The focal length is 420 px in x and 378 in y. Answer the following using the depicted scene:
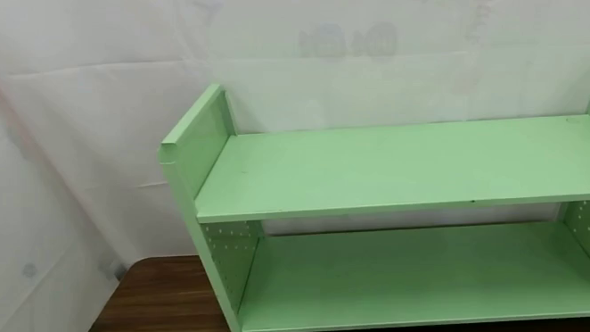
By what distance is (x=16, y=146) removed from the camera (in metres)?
0.580

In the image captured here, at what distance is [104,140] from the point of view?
64.3 cm

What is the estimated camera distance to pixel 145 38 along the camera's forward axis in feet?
1.724

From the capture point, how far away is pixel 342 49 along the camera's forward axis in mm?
500

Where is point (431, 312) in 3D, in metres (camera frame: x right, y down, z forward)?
(0.173, 0.207, 0.507)

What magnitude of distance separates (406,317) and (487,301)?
0.109m

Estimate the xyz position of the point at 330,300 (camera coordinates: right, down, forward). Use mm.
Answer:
(47, 199, 551)

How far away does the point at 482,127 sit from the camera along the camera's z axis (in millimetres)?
525

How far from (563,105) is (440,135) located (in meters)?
0.186

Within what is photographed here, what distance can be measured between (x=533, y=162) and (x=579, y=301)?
0.225 metres

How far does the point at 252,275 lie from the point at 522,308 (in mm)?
377

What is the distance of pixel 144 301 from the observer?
0.713 m

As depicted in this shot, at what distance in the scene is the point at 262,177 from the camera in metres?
0.480

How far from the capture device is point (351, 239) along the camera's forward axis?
68.0 centimetres

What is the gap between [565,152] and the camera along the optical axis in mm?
443

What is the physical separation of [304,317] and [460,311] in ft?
0.654

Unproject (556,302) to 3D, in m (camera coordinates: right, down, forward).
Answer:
(0.334, 0.194, 0.485)
